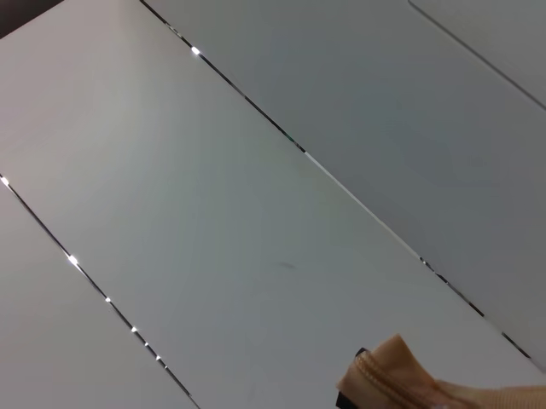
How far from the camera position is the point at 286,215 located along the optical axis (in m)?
0.852

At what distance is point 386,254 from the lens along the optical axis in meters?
0.842

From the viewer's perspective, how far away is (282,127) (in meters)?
0.886

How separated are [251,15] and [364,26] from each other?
0.675 feet

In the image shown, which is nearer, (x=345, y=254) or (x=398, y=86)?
(x=398, y=86)

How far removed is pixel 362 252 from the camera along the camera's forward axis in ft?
2.756

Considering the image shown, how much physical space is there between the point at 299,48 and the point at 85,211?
420 millimetres

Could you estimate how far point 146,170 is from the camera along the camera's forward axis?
0.862 meters

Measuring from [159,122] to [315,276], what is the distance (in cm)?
37.5

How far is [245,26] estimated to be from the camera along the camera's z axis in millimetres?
782

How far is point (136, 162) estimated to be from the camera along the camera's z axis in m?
0.865

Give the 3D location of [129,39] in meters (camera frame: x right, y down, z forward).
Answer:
(-0.271, -0.301, 0.943)

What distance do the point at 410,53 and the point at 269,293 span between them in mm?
411

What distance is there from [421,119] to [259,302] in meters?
0.364

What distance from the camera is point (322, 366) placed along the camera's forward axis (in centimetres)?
77.4

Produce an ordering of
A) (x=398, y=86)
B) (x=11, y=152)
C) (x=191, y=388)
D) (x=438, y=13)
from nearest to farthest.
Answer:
(x=438, y=13)
(x=398, y=86)
(x=191, y=388)
(x=11, y=152)

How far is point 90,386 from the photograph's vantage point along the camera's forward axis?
740 mm

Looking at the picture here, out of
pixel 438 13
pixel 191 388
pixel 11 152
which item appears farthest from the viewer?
pixel 11 152

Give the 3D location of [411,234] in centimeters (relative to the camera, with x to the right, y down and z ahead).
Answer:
(21.0, 4.6, 81.8)

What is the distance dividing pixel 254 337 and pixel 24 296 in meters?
0.348

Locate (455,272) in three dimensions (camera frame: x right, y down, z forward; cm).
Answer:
(27.3, 10.3, 80.0)

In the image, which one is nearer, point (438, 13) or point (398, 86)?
point (438, 13)

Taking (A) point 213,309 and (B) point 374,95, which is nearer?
(B) point 374,95
